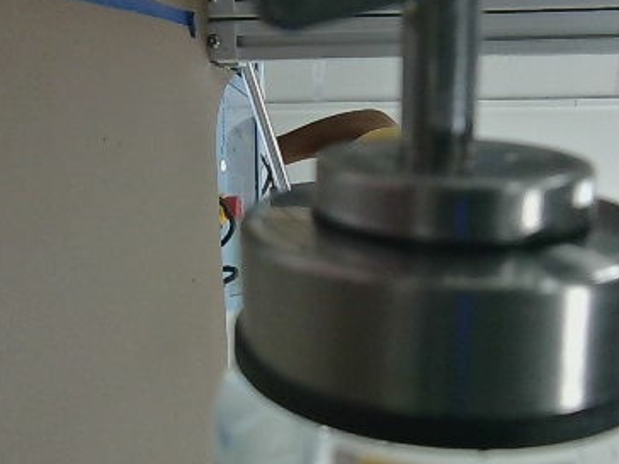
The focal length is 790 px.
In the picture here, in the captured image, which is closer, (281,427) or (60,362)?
(281,427)

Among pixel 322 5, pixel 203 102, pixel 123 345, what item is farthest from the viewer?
pixel 203 102

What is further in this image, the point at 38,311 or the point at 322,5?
the point at 38,311

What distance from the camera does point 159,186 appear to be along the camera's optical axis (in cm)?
50.5

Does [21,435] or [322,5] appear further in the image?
[21,435]

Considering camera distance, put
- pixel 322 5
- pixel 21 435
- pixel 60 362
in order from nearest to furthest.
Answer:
1. pixel 322 5
2. pixel 21 435
3. pixel 60 362

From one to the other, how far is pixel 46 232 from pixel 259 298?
14.6 centimetres

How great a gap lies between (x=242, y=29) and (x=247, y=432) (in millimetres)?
388

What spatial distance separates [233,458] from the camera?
268mm

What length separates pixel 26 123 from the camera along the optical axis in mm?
343

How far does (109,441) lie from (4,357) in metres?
0.12

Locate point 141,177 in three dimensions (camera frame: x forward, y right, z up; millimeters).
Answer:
(475, -100, 32)

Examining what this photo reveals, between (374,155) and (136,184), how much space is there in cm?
23.6

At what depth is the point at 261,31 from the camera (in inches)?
23.01

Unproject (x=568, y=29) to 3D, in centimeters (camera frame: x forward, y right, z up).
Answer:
(55.2, 18.3, 14.3)

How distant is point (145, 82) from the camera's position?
0.48 meters

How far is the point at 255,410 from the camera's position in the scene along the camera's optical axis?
267 mm

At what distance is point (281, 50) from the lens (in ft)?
1.92

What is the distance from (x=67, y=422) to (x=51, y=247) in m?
0.09

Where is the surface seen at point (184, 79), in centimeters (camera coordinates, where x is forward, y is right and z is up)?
(55.4, -8.6, 10.6)

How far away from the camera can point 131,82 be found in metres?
0.46

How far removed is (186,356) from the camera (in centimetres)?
55.8

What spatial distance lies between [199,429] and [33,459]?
250 millimetres
